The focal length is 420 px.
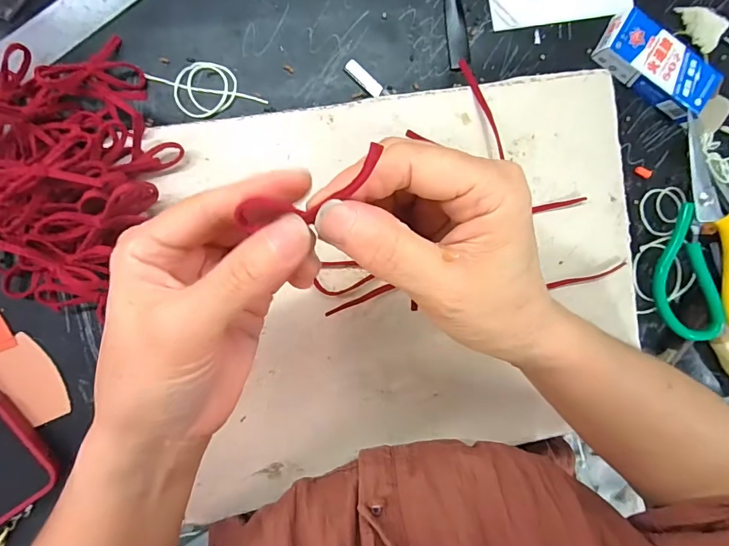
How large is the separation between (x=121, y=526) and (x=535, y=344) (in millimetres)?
199

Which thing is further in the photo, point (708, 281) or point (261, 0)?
point (708, 281)

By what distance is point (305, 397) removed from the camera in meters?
0.330

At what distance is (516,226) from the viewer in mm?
155

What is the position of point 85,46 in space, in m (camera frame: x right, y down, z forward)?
(-0.205, -0.167, 0.306)

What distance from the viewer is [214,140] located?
30.2cm

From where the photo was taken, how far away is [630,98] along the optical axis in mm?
373

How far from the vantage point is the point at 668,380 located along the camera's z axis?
0.219 metres

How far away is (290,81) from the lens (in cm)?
33.0

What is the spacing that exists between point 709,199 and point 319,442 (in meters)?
0.387

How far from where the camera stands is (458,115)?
32.6cm

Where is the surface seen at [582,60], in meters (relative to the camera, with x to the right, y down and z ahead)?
(0.190, -0.185, 0.361)

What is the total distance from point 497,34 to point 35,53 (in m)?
0.353

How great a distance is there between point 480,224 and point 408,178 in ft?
0.106

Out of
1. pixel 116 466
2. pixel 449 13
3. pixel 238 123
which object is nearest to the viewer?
pixel 116 466

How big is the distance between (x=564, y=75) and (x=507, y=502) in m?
0.314

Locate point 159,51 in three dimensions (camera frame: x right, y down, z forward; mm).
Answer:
(-154, -167, 313)

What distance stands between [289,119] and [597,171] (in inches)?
9.99

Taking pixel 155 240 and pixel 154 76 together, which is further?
pixel 154 76

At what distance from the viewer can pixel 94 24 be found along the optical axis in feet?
0.998

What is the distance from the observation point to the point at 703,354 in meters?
0.408

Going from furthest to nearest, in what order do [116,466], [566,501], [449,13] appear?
[449,13] > [566,501] > [116,466]

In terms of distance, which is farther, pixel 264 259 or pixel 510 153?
pixel 510 153
